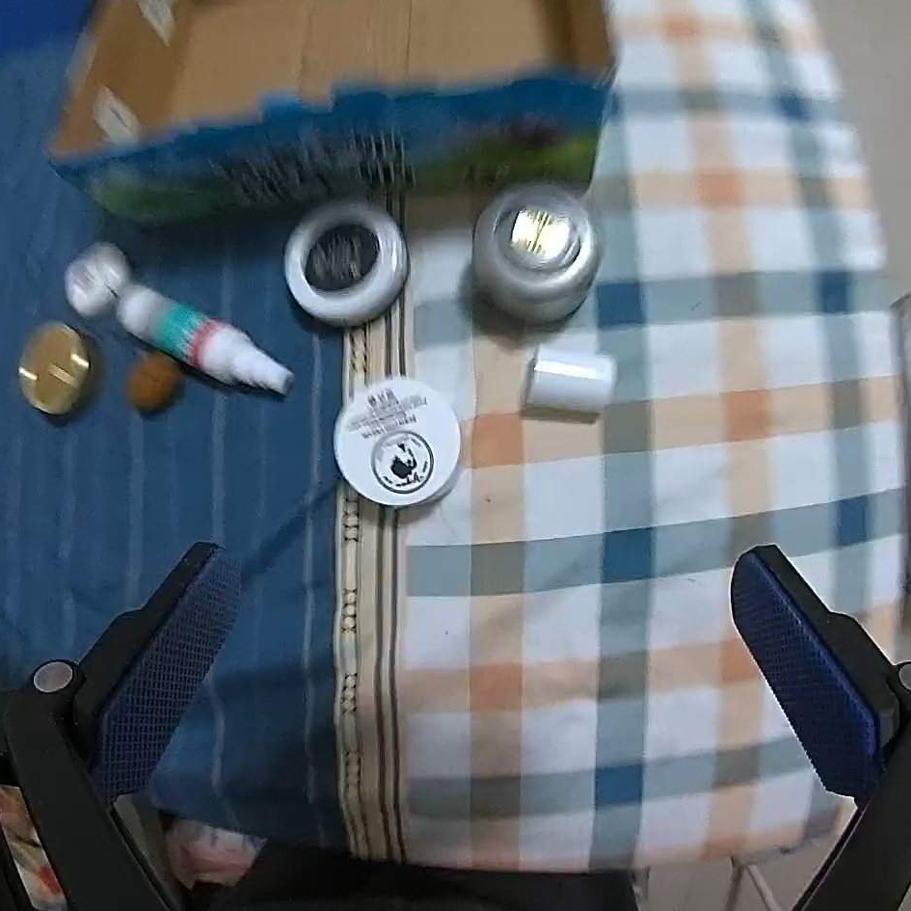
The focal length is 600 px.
Q1. In a per-half count of items, which half's total, left or right, does the white spray bottle near [200, 339] not add to?
Options: right | left
A1. right

Q2. Which way should the white spray bottle near [200, 339] slide to get farther from the centre of the photo, right or left?
Options: right | left
A2. left

Q3. The gold round tin near [55, 354] sits toward which compass direction, east or west, if this photo was taken with the camera level and looking north?
Options: west | east
A3. west

